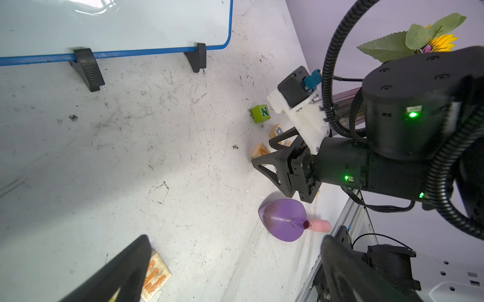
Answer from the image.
* **the block at (261, 114) lateral side:** right
* **the block at (261, 114) distance from viewpoint:** 0.33 metres
